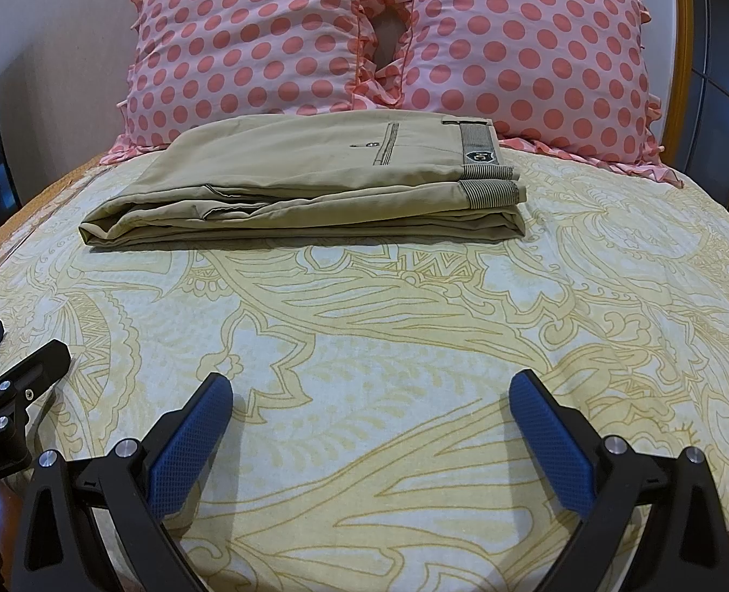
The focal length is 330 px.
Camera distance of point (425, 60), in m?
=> 0.342 m.
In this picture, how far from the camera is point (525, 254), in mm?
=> 168 mm.
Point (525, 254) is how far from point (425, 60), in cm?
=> 32.9 cm.
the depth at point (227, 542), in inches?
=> 2.8 in.
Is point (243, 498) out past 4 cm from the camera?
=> Yes.
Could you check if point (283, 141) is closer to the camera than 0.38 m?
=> Yes.
